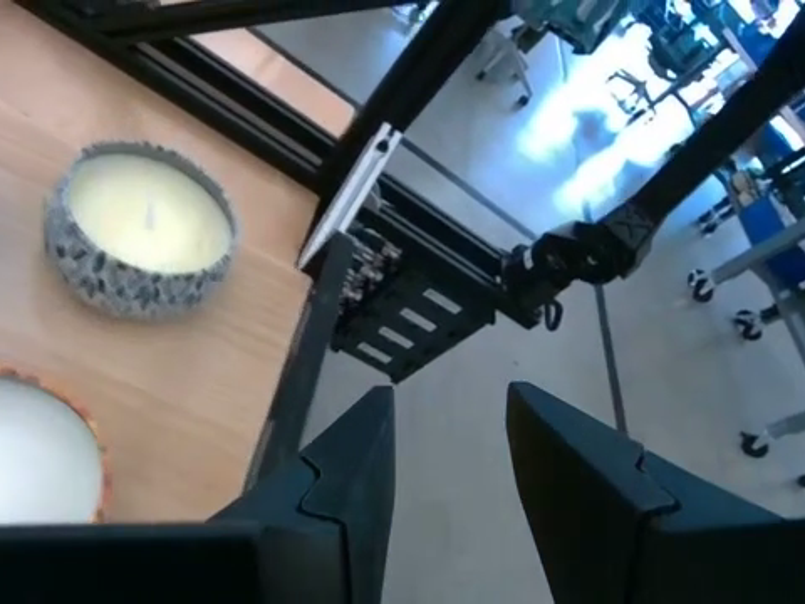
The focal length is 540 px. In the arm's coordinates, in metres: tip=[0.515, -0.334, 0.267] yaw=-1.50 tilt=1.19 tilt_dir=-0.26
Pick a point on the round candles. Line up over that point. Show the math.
Round candles: at (143, 227)
Going straight down, the gripper lands at: (212, 545)
Offset right in the picture: about -0.060 m
Offset up in the picture: about 0.088 m
Picture right, in the arm's axes = (cos(yaw), sin(yaw)) = (cos(-1.50), sin(-1.50)) = (0.071, -0.997)
Picture up, in the arm's axes = (-sin(yaw), cos(yaw)) = (0.997, 0.071)
Move = offset right * picture right + offset up * picture up = -0.060 * (0.071, -0.997) + 0.088 * (0.997, 0.071) = (0.083, 0.066) m
Goal = tip + move = (0.515, -0.334) + (0.083, 0.066) = (0.598, -0.268) m
Length of the move = sqrt(0.083^2 + 0.066^2) = 0.106 m
Lined up to begin with (within 0.02 m)? 0.106 >= 0.02, so no
